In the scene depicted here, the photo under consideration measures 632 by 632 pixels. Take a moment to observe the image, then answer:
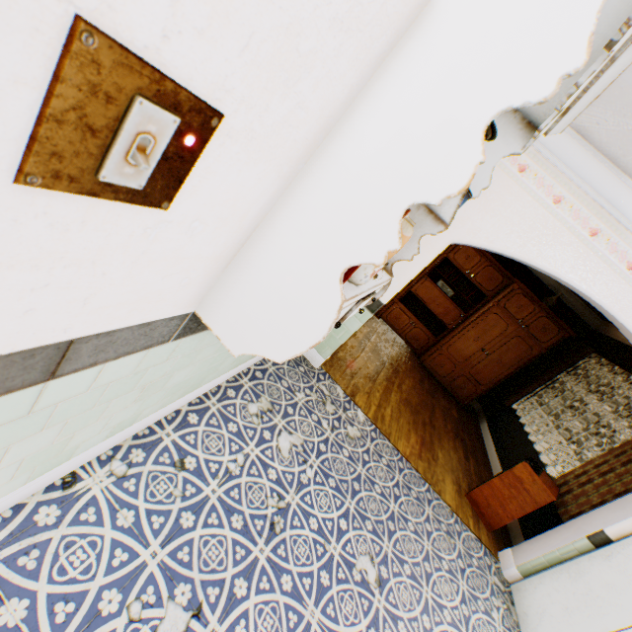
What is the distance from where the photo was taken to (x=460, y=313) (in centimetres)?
689

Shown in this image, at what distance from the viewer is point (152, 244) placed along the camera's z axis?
69 centimetres

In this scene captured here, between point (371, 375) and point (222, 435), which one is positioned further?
point (371, 375)

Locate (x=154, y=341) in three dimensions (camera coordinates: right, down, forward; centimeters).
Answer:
(-55, 9, 108)

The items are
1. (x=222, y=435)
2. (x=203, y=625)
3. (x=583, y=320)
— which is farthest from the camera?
(x=583, y=320)

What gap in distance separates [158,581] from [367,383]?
3.40m

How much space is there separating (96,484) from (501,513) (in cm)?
435

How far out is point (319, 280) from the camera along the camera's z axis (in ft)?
3.09

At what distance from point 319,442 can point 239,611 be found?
4.63 ft

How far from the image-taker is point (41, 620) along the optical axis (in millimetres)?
1147

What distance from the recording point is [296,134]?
29.9 inches

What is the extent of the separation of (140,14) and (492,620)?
4.29 metres

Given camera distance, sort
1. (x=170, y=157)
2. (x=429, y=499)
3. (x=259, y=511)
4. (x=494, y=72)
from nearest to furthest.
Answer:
(x=170, y=157)
(x=494, y=72)
(x=259, y=511)
(x=429, y=499)

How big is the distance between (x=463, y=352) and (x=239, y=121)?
7079 millimetres

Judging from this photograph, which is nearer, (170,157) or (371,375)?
(170,157)

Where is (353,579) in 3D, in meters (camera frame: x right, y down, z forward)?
(0.25, 1.78, 2.14)

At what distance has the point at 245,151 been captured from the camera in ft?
2.22

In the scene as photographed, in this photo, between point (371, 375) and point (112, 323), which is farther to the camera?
point (371, 375)

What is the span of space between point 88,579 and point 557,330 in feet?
24.4

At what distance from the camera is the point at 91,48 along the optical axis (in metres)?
0.36

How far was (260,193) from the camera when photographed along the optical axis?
2.76 ft

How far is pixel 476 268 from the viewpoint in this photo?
6.64m

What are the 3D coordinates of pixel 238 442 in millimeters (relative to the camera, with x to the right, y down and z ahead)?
(-559, 914, 2277)
